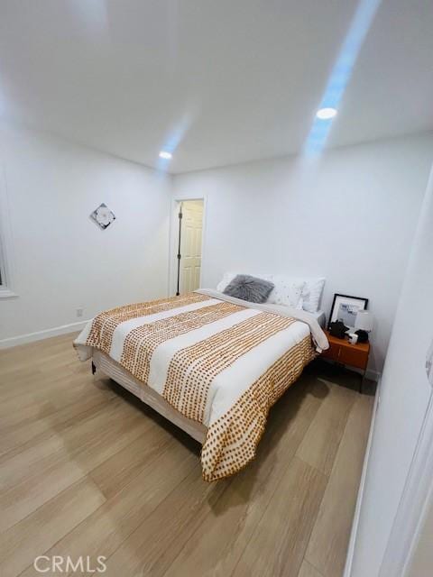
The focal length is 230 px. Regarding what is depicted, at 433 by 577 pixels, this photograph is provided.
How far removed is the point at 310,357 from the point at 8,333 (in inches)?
133

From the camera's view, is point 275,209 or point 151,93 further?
point 275,209

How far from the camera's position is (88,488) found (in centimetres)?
130

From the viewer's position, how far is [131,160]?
11.3ft

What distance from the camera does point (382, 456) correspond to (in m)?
0.89

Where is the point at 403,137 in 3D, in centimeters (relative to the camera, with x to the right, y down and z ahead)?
(181, -146, 224)

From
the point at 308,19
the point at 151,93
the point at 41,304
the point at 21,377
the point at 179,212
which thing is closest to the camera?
the point at 308,19

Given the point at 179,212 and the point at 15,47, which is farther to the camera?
the point at 179,212

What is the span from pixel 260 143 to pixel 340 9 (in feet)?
5.22

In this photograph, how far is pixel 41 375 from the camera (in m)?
2.26

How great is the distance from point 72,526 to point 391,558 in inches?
55.3

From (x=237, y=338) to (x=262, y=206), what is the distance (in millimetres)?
2132

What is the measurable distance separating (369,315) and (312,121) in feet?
6.32

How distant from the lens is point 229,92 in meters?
1.78

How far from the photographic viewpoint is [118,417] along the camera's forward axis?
180 centimetres

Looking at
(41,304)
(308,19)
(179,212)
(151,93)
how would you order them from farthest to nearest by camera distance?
1. (179,212)
2. (41,304)
3. (151,93)
4. (308,19)

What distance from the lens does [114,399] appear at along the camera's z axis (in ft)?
6.55

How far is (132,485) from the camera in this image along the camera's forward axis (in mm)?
1325

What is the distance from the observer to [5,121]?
7.91ft

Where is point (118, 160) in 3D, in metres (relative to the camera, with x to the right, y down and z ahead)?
(-1.42, -1.86, 3.36)

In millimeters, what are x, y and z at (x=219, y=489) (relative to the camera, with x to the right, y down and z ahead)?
(18, 1158, 1334)

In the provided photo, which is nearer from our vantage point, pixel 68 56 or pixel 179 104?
pixel 68 56

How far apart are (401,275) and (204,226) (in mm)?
2709
